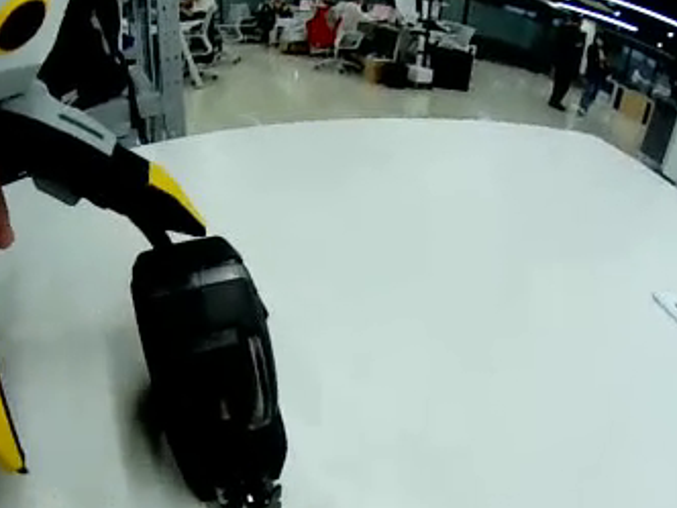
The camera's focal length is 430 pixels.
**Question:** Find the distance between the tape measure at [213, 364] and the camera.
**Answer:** 5.2 inches.

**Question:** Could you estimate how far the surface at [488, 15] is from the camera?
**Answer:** 205.6 inches.

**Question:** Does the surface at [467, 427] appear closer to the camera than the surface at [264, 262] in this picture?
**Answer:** Yes.

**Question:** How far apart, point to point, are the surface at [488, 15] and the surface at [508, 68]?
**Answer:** 32.3 inches.

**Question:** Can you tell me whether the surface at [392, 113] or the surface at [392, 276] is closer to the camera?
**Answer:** The surface at [392, 276].

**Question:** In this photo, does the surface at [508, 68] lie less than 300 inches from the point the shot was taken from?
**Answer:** Yes.

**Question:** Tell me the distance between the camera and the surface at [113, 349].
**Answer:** 8.5 inches.

